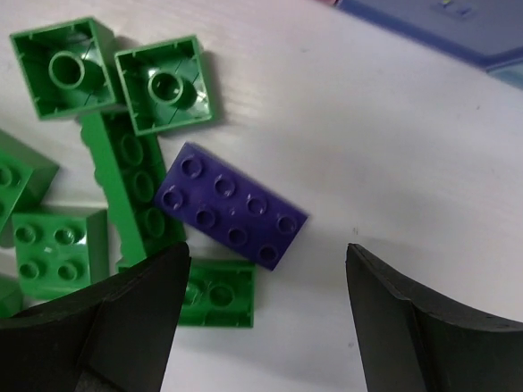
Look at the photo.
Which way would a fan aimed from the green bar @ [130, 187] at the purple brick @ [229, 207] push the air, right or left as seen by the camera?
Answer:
right
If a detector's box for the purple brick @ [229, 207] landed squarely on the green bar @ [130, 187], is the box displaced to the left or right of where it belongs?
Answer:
left
